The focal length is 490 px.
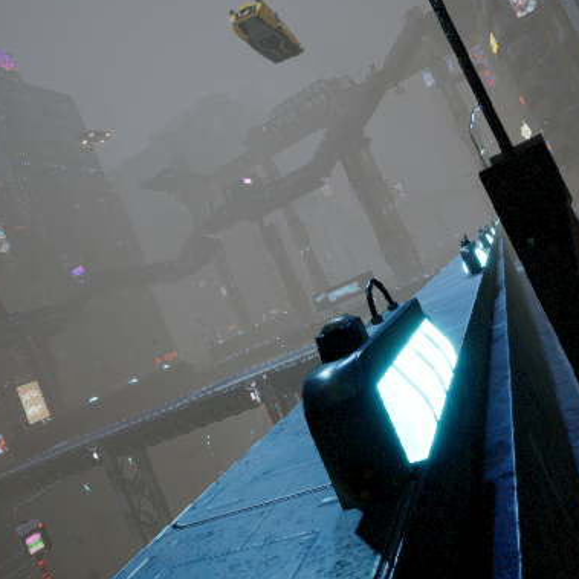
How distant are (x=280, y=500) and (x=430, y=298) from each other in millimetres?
4895

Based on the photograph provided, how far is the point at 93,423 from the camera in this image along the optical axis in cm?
5099

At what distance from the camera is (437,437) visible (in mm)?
1802

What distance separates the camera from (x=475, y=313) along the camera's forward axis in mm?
4121

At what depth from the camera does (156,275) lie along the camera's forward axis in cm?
6876

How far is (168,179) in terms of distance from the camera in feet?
256

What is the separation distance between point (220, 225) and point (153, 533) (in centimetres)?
4151

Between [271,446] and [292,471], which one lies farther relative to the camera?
[271,446]

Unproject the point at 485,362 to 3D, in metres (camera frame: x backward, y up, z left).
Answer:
(-3.47, -0.52, -1.42)

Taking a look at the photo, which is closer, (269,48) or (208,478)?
(269,48)

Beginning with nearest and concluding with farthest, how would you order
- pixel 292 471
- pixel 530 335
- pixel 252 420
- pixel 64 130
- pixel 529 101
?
1. pixel 292 471
2. pixel 530 335
3. pixel 529 101
4. pixel 252 420
5. pixel 64 130

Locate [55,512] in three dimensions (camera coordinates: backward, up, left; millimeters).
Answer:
(-44774, -18659, 19547)

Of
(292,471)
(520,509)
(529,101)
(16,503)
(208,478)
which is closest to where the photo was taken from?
(520,509)

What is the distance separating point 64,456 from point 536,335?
3447 centimetres

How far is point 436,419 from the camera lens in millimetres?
1665

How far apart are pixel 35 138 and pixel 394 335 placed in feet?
274

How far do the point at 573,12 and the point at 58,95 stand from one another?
76588mm

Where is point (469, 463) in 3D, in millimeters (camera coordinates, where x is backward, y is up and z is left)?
(-2039, -713, -755)

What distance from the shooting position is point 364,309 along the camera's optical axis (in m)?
57.0

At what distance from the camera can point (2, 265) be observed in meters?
68.3

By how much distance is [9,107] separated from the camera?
71210mm

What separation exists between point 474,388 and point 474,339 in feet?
2.62

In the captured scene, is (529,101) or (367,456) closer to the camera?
(367,456)
